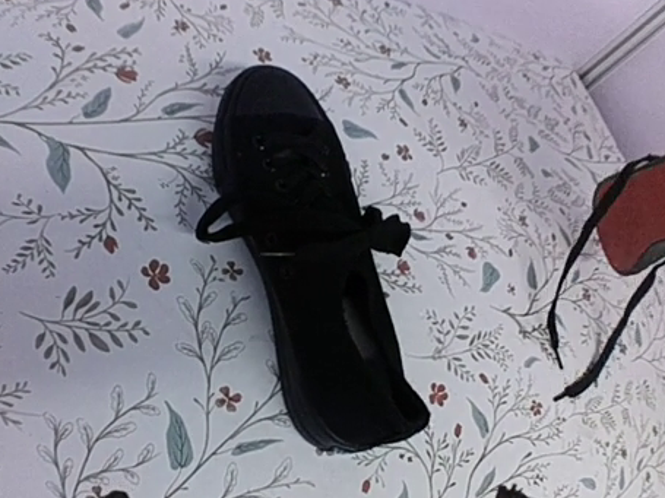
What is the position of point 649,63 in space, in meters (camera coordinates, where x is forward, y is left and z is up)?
(0.673, -0.524, 0.309)

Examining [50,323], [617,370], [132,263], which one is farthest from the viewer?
[617,370]

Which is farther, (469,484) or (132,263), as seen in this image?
(469,484)

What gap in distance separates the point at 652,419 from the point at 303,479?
1.371 feet

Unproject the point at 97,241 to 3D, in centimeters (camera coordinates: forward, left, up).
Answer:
(25.5, 13.0, 0.5)

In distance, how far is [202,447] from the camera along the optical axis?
0.773ft

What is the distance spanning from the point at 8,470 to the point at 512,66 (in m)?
0.68

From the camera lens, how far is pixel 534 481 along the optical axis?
0.33 m

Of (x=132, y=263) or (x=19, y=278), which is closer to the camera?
(x=19, y=278)

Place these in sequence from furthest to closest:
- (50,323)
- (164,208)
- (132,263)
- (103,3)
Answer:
(103,3) → (164,208) → (132,263) → (50,323)

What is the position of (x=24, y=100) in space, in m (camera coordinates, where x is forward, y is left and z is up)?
(0.265, 0.194, 0.097)

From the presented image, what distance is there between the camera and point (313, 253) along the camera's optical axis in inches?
9.77

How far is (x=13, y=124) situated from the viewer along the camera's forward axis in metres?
0.26

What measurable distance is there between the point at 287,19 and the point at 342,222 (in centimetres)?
25.5

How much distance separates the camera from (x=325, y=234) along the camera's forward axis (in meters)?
0.26

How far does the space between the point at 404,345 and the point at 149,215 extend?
0.18 m

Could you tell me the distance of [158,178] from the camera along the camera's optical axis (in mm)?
290

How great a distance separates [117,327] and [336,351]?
114 millimetres

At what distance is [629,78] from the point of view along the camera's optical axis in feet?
2.33

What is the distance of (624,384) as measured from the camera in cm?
44.1

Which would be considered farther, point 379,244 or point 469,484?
point 469,484

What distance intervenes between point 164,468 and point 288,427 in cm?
7.3

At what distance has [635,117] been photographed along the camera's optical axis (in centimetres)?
70.9
